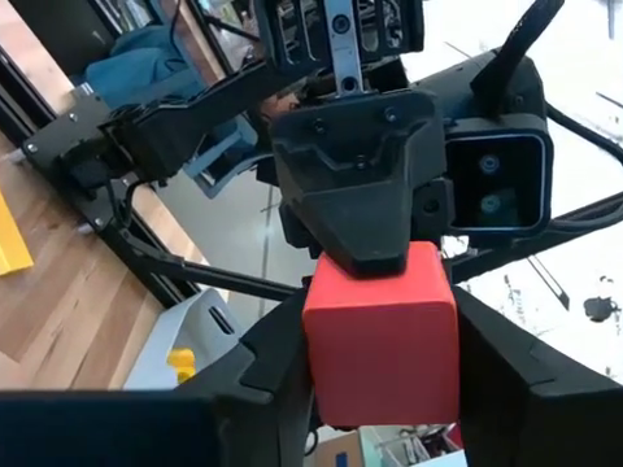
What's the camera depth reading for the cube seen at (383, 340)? Measured from the camera, the cube seen at (383, 340) is 8.4cm away.
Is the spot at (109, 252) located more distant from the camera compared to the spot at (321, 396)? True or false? True.
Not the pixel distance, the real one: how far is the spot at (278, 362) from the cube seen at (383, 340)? A straight line from the spot at (278, 362) to the cube seen at (383, 340) would be 2.6cm long.
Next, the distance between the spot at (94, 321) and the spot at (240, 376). A straight line from the spot at (94, 321) to the spot at (240, 376) would be 50.1cm long.
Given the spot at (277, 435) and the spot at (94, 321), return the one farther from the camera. Depth comparison of the spot at (277, 435) and the spot at (94, 321): the farther is the spot at (94, 321).
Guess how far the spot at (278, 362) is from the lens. From where the picture was taken, the spot at (278, 362) is about 6.8cm away.
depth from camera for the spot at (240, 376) The spot at (240, 376) has a depth from the camera of 6.3cm.
